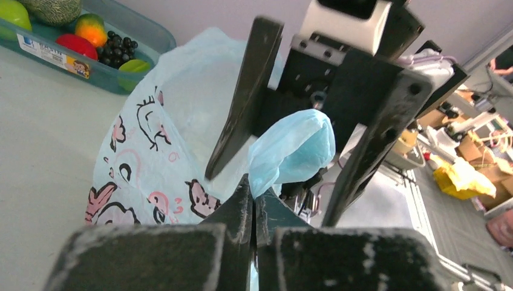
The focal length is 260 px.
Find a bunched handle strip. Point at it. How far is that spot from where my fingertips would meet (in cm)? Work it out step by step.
Where the fingertips would meet: at (255, 179), depth: about 14.9 cm
Bunched handle strip: at (293, 148), depth: about 10.5 cm
Ahead = object depth - fingertip depth = 10.5 - 14.9 = -4.4 cm
Right of the fingertips: about 1.6 cm
Down from the fingertips: about -1.8 cm
Straight-line distance = sqrt(ahead^2 + right^2 + down^2) = sqrt((-4.4)^2 + 1.6^2 + (-1.8)^2) = 5.0 cm
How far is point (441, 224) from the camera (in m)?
2.362
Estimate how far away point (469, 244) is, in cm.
238.7
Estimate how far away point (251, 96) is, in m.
0.189
